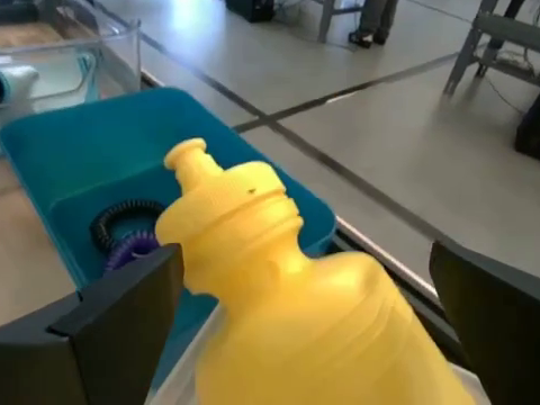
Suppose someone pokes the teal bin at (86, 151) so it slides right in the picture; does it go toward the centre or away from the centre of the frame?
Toward the centre
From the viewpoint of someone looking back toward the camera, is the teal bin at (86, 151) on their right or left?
Right
